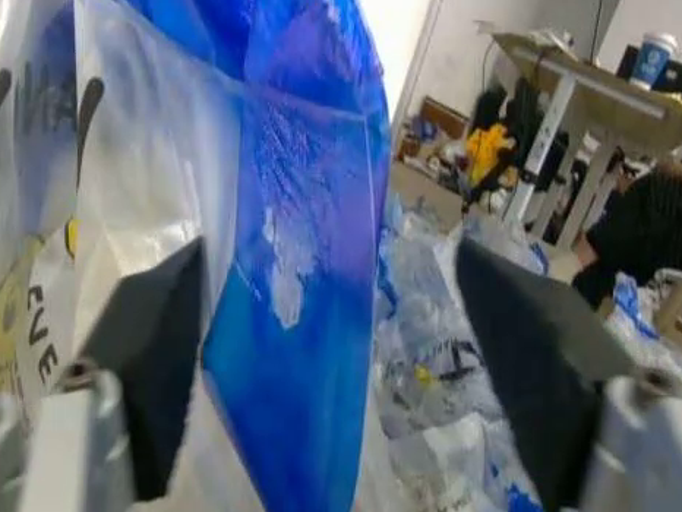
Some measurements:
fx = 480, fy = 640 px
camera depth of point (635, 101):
162.5 centimetres
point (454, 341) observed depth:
92.7 centimetres
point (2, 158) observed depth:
22.4 centimetres
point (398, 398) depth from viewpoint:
86.9 centimetres
